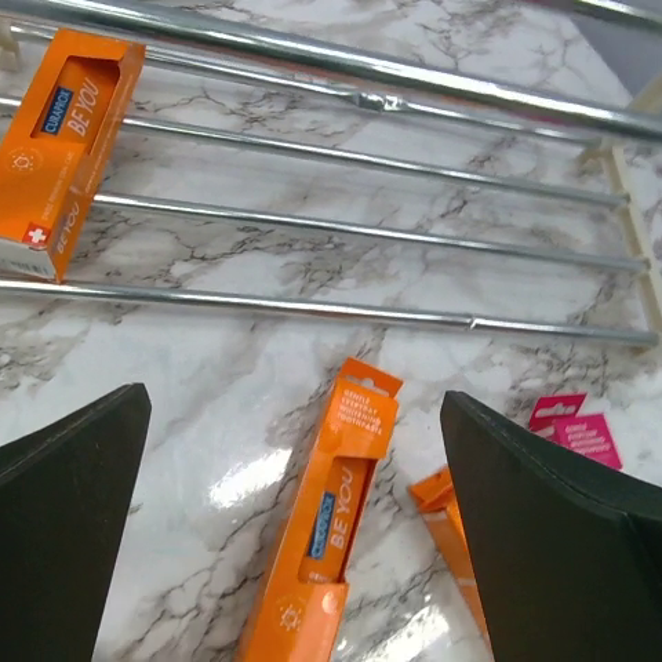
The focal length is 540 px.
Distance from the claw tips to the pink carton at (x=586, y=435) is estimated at 0.239 m.
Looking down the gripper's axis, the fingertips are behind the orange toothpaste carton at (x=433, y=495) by 0.043 m.
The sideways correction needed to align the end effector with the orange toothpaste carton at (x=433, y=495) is 0.073 m right.
